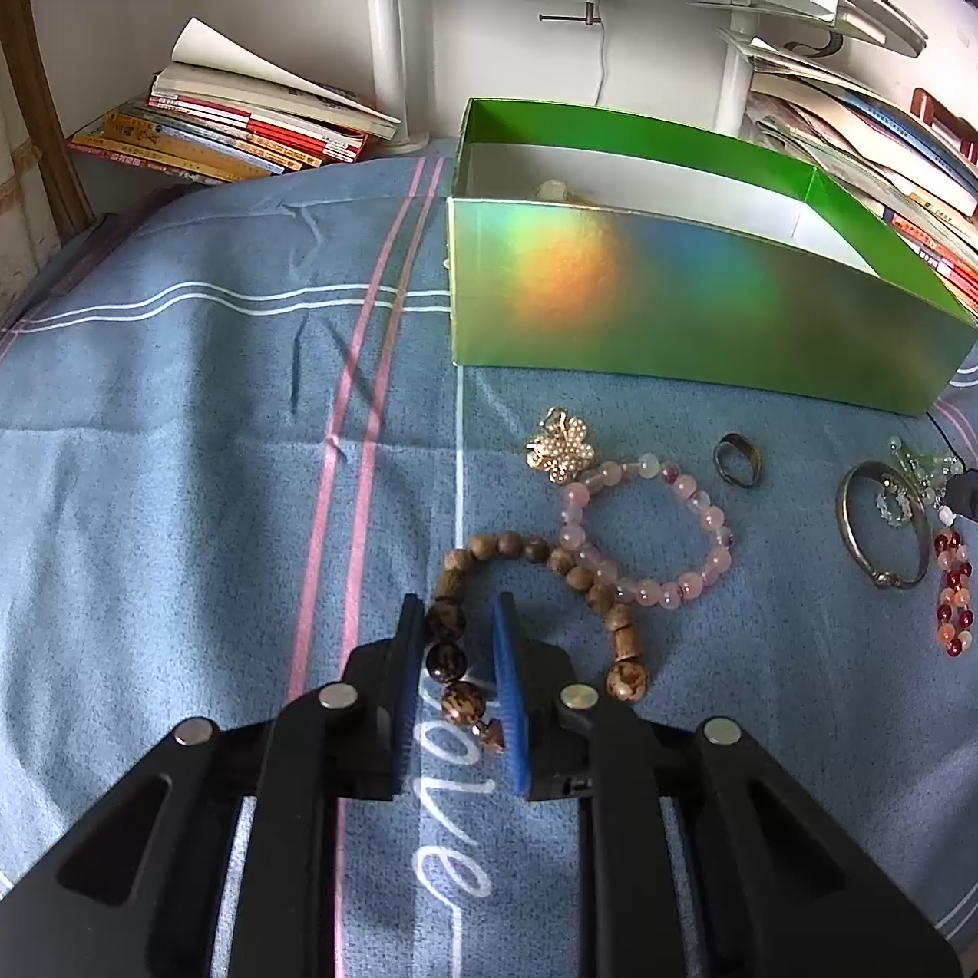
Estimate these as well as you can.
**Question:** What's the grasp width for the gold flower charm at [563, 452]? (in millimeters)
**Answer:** 19 millimeters

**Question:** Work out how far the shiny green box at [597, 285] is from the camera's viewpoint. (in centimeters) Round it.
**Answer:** 15 centimeters

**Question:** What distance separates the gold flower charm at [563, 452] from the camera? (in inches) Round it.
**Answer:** 6 inches

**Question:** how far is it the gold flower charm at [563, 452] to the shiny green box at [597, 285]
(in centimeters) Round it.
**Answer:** 6 centimeters

